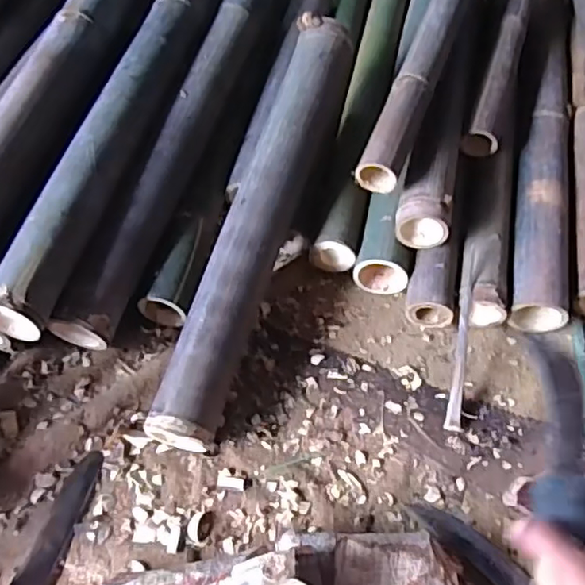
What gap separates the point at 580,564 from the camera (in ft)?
1.412

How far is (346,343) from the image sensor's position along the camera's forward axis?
29.72 inches

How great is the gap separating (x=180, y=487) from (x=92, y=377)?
0.567 feet

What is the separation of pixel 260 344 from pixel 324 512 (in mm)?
213

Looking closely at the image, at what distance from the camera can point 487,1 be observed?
1.029 m

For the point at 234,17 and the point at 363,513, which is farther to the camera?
the point at 234,17

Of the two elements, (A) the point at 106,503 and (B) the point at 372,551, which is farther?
(A) the point at 106,503

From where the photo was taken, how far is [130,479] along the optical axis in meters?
0.661

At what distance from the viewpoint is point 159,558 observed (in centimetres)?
61.6

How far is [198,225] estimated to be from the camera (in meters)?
0.777

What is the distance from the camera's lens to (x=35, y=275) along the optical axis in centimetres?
63.6

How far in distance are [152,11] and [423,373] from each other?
1.994 feet

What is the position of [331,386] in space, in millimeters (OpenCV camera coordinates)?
(45, 112, 723)

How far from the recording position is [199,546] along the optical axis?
0.623 metres

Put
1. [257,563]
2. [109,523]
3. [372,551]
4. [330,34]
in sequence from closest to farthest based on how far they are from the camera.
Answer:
[257,563] < [372,551] < [109,523] < [330,34]

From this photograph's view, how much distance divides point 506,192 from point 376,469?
1.326 feet

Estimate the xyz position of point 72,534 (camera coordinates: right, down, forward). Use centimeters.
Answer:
(-23.1, 25.4, 62.7)

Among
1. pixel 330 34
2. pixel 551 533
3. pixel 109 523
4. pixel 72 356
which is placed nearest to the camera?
pixel 551 533

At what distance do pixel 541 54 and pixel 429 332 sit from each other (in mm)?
491

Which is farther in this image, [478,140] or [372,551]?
[478,140]

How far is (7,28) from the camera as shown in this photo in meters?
0.873

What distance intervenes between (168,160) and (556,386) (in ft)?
1.676

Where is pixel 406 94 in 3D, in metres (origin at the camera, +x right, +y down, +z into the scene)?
(0.139, -0.242, 0.757)
